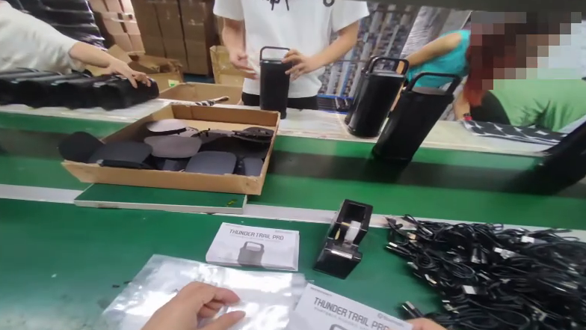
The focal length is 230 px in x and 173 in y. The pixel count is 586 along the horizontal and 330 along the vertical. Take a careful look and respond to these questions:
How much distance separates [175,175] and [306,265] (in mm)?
291

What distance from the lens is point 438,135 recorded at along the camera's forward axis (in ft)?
3.02

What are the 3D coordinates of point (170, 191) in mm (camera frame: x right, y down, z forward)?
(-227, 66, 421)

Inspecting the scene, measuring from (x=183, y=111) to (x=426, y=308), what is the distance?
852 mm

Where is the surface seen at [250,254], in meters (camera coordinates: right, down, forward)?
(-0.062, 0.170, 0.314)

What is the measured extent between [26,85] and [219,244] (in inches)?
37.42

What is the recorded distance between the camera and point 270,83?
842 mm

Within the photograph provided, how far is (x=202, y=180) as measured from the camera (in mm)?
402

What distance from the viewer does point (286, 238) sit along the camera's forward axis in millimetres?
355

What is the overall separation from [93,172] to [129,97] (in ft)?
2.03

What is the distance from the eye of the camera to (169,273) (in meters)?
0.29

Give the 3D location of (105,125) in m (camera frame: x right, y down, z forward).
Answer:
(-0.601, -0.164, 0.764)

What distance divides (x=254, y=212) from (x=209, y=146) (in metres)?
0.21

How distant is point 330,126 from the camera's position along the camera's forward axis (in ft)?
2.88

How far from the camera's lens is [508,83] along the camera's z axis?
1.43 metres

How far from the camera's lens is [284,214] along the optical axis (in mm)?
423

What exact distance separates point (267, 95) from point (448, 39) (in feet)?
2.75

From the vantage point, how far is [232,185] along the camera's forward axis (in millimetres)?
410
